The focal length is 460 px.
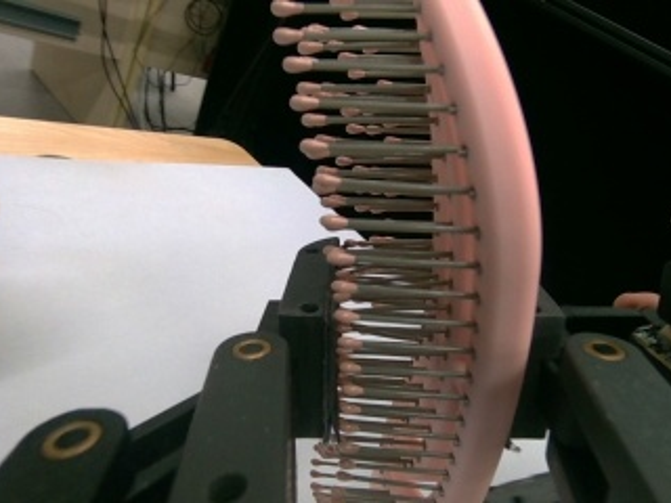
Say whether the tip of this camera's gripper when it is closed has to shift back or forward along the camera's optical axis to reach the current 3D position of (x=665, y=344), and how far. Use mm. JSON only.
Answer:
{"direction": "forward", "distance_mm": 62}

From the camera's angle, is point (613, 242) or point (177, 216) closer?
point (177, 216)

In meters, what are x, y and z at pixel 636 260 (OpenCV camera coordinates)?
(0.617, 0.019, 0.901)

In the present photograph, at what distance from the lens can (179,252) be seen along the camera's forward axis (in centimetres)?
34.6

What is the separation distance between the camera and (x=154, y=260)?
1.070ft

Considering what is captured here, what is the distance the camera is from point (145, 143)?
1.633ft

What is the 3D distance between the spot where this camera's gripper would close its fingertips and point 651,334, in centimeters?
13.7

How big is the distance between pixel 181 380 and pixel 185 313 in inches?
2.13

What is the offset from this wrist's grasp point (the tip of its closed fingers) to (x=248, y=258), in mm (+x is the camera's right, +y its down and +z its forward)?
(-86, -1, 269)

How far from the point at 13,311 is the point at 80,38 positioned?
4.490 ft

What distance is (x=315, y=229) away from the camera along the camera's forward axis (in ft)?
1.58

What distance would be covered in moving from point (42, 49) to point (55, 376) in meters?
1.91

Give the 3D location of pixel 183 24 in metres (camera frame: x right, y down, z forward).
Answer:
(-0.490, -0.736, 1.486)

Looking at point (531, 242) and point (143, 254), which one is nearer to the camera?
point (531, 242)

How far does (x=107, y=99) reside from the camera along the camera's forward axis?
1.50m

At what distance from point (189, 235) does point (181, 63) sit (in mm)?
1415

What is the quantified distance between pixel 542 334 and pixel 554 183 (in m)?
1.03

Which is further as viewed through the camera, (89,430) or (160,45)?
(160,45)

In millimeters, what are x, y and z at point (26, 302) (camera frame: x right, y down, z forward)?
(-167, 28, 252)

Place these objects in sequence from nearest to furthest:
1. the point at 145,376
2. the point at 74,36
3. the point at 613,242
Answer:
the point at 145,376 < the point at 613,242 < the point at 74,36

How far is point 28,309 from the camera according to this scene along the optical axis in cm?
24.9

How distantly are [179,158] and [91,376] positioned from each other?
1.047 feet

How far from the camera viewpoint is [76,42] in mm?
1318

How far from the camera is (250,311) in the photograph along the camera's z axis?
33.0 cm

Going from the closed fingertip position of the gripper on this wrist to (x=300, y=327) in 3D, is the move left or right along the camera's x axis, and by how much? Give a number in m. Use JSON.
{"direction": "left", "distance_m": 0.021}

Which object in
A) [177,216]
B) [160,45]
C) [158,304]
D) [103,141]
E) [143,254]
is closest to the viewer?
[158,304]

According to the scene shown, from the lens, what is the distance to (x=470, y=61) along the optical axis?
6.5 cm
